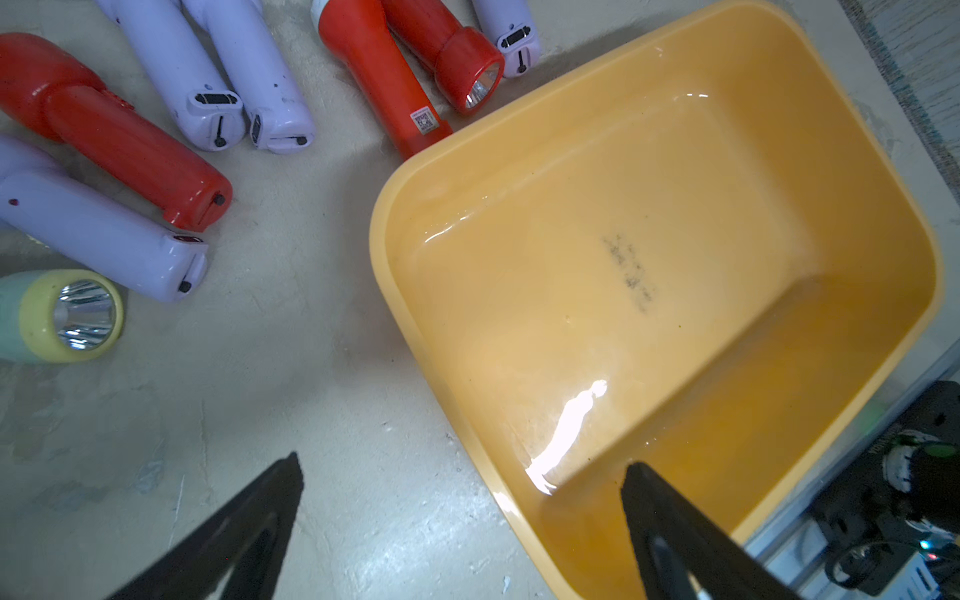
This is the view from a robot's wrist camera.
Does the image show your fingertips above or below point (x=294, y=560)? above
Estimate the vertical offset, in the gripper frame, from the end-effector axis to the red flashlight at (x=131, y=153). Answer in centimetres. up 6.8 cm
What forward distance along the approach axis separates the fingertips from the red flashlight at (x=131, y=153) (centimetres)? 13.8 cm
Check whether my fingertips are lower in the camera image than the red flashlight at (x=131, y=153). yes
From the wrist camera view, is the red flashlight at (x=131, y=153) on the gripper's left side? yes
